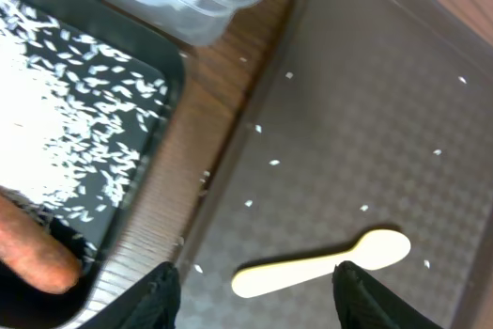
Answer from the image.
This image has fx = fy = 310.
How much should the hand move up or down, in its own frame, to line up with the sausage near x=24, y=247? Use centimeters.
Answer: Down by 4.8 cm.
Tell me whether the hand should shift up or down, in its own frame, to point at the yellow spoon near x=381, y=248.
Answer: Down.
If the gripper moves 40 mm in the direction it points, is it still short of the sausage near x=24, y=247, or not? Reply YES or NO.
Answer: YES.
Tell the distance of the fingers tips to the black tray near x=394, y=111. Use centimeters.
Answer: 24.5 cm.
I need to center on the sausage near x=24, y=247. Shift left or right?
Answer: Left.
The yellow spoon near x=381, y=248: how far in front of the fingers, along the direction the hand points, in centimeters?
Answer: 14.3 cm.
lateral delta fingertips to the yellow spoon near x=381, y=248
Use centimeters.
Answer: Right by 11.5 cm.
